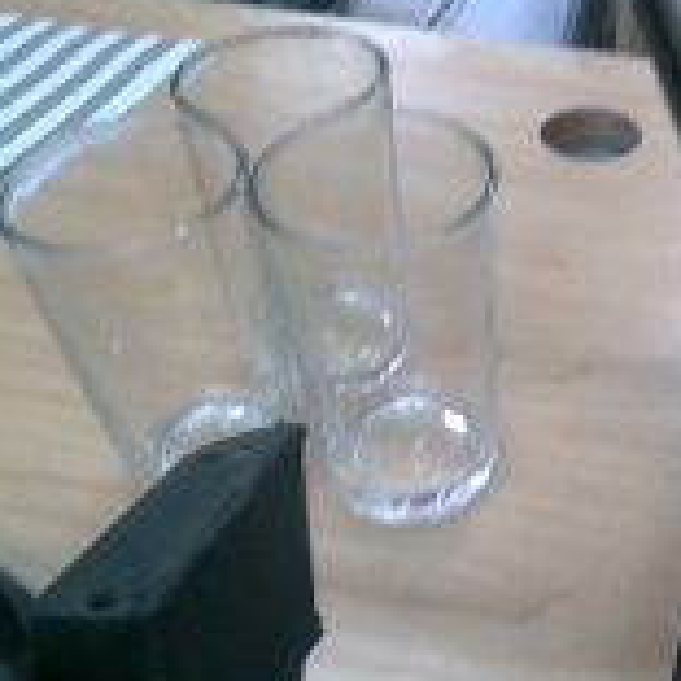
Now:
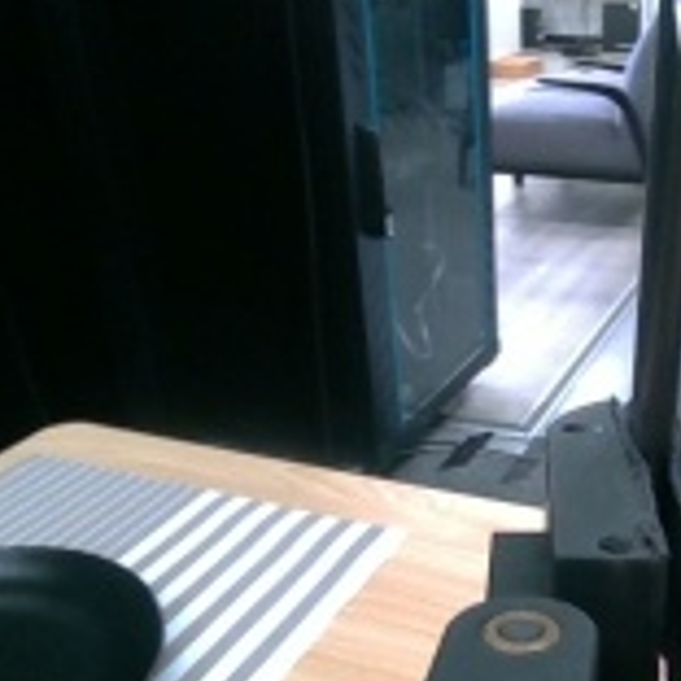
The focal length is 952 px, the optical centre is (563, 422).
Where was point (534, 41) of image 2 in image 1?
out of view
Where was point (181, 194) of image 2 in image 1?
out of view
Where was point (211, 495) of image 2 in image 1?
out of view
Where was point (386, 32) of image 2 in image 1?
out of view
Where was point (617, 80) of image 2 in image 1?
out of view
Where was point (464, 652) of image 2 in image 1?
on the gripper
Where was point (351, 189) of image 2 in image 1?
out of view
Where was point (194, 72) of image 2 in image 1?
out of view
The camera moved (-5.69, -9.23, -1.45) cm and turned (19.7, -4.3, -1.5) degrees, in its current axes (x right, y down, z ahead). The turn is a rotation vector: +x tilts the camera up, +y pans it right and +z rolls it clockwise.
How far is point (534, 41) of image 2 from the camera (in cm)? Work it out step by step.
Same point in image 1: out of view, so can't triangulate
Estimated depth: about 493.3 cm
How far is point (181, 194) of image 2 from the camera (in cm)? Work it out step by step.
Same point in image 1: out of view, so can't triangulate
Estimated depth: about 152.4 cm
